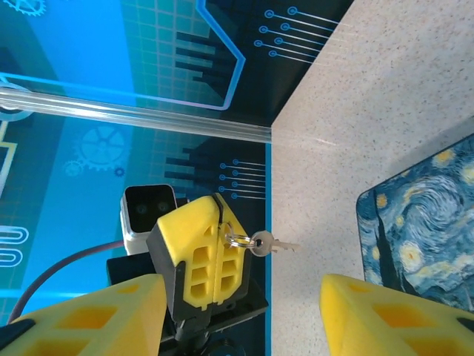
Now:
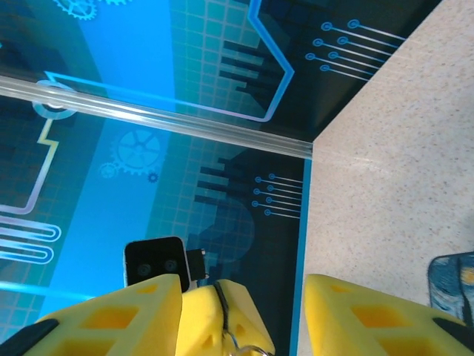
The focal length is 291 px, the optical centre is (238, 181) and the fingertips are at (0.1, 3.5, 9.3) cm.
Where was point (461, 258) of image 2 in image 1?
[375, 189]
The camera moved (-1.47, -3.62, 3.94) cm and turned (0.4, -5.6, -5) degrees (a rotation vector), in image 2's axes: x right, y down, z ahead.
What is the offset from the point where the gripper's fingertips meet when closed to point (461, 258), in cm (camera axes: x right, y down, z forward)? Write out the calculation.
Match in image 1: (375, 189)
Lens distortion: small
Without the rotation = (375, 189) rotated by (-0.4, 5.6, 5) degrees = (410, 205)
Disparity in y = 205 - 258 = -53 px
Pixels from centre = 205 - 181 = 24 px
Depth = (focal length * move down - pixels from centre * move ahead) / disparity = (291 * (-3.62) - 24 * 3.94) / (-53) = (-1053.42 - 94.56) / (-53) = -1147.98 / (-53) = 21.7 cm
Right of the camera ~ 16.9 cm
Down from the camera ~ 5.9 cm
From the fingertips = (right, down, depth) - fingertips = (16.9, 5.9, 21.7) - (0.1, 3.5, 9.3) = (16.8, 2.4, 12.4) cm
Between the fingers? no
